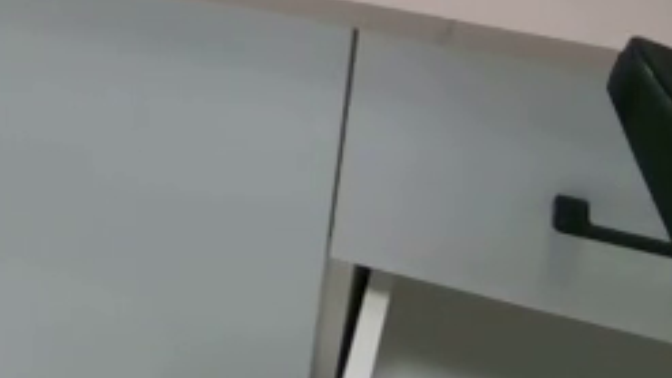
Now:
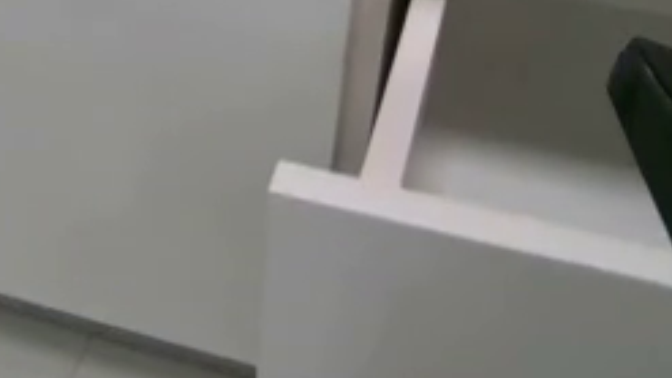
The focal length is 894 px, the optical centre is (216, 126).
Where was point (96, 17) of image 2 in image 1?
[127, 282]
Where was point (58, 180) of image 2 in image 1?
[92, 373]
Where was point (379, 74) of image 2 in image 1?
[340, 338]
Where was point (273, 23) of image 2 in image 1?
[261, 302]
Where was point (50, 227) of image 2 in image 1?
out of view
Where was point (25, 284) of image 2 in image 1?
out of view
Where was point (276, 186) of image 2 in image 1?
out of view
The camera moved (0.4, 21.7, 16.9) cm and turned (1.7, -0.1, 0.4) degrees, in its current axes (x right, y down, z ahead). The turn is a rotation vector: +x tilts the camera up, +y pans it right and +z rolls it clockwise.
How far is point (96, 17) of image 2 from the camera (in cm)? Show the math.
In image 1: (127, 282)
Lens distortion: small
Corrected for the turn = (127, 282) rotated by (-1.7, 0.1, -0.4) degrees = (129, 310)
Parallax in y = 310 - 17 = 293 px
Pixels from centre = 310 - 126 = 184 px
Depth = (focal length · move down - pixels from centre · move ahead) / parallax = (894 · 21.7 - 184 · 16.9) / 293 = (19399.8 - 3109.6) / 293 = 16290.2 / 293 = 55.6 cm
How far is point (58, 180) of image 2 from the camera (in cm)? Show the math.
In image 1: (92, 373)
Lens distortion: small
Corrected for the turn = (92, 373) rotated by (-1.7, 0.1, -0.4) degrees = (94, 403)
Parallax in y = 403 - 180 = 223 px
Pixels from centre = 403 - 126 = 277 px
Depth = (focal length · move down - pixels from centre · move ahead) / parallax = (894 · 21.7 - 277 · 16.9) / 223 = (19399.8 - 4681.3) / 223 = 14718.5 / 223 = 66.0 cm
